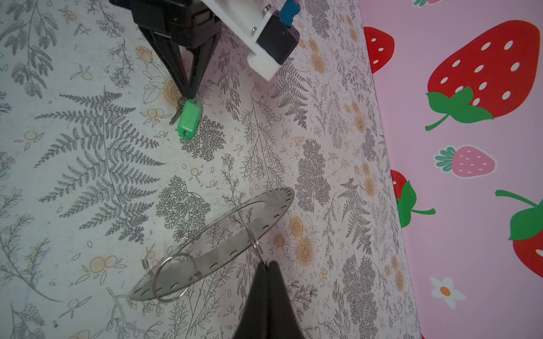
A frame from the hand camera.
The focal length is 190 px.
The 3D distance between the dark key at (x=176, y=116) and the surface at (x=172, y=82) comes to 0.044 m.
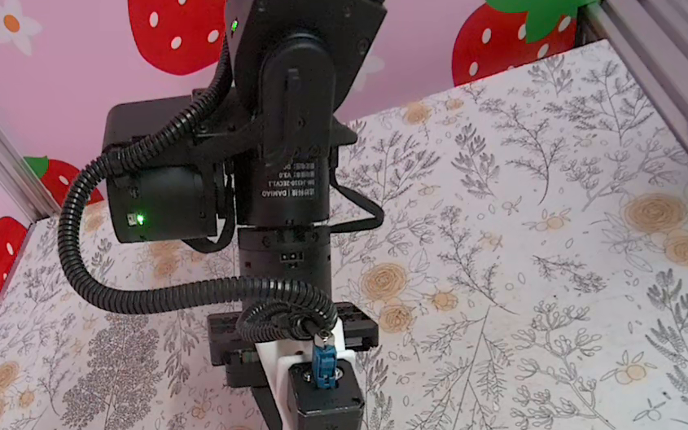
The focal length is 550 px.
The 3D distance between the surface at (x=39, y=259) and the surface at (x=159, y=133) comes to 0.484 m.
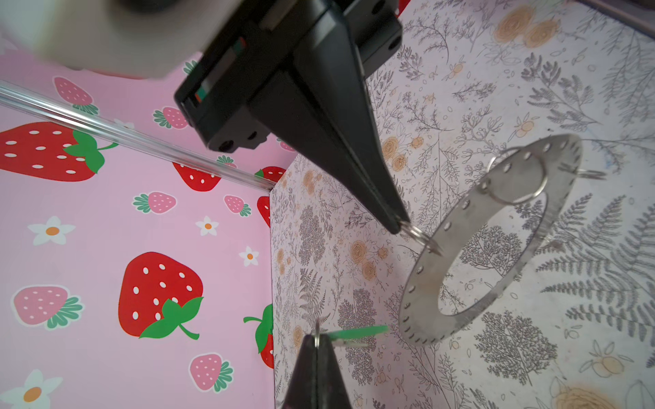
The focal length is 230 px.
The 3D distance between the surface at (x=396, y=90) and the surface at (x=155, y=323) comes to 0.669 m.
